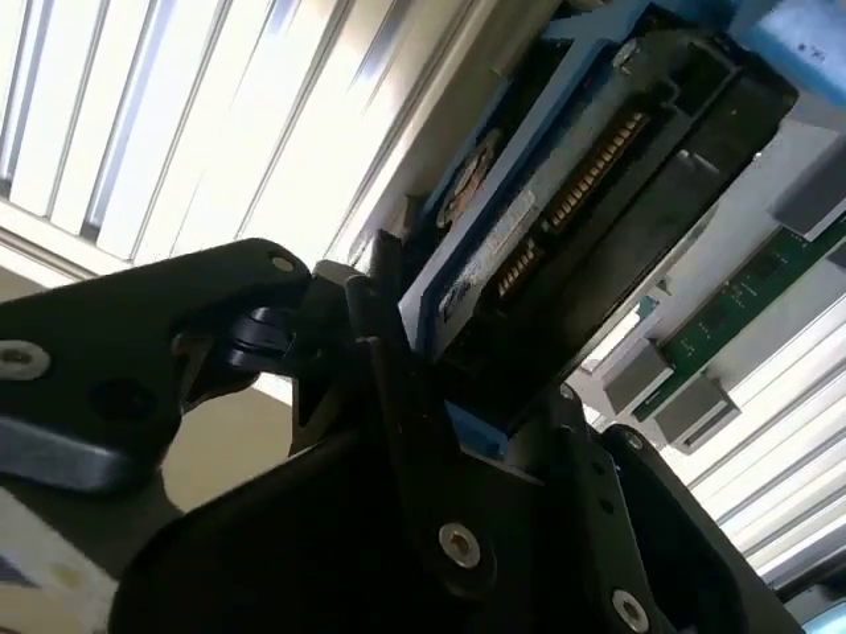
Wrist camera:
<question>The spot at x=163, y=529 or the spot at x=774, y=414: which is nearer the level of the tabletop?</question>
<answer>Of the spot at x=163, y=529 and the spot at x=774, y=414, the spot at x=774, y=414 is lower.</answer>
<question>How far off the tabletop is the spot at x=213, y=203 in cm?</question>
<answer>Measured up from the tabletop, the spot at x=213, y=203 is at 0.0 cm.</answer>
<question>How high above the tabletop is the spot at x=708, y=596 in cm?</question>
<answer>Relative to the tabletop, the height of the spot at x=708, y=596 is 17.6 cm.</answer>
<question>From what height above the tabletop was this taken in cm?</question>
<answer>The camera is 22.7 cm above the tabletop.</answer>
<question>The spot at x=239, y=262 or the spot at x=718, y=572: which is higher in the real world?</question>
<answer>Of the spot at x=239, y=262 and the spot at x=718, y=572, the spot at x=718, y=572 is higher.</answer>
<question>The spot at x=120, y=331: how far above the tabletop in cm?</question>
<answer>Relative to the tabletop, the height of the spot at x=120, y=331 is 16.6 cm.</answer>
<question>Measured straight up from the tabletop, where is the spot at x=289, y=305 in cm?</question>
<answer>Measured up from the tabletop, the spot at x=289, y=305 is at 13.4 cm.</answer>
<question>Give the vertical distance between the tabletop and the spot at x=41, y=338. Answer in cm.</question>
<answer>Relative to the tabletop, the height of the spot at x=41, y=338 is 17.2 cm.</answer>
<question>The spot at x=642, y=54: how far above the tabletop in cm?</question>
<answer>The spot at x=642, y=54 is 11.9 cm above the tabletop.</answer>
